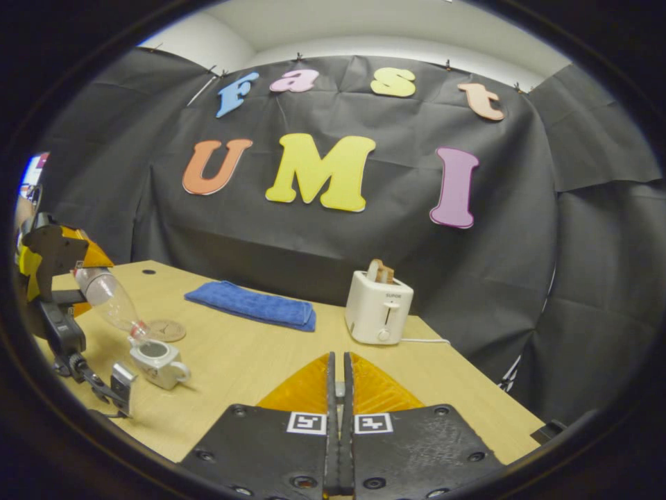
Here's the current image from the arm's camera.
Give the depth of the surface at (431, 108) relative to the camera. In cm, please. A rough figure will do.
66cm
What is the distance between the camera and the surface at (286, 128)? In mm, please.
783mm
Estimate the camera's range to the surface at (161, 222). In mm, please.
825mm
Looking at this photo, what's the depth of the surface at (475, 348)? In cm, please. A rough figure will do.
60cm
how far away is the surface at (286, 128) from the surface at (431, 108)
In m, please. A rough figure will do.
0.56m
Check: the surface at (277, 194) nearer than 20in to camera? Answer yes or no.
no
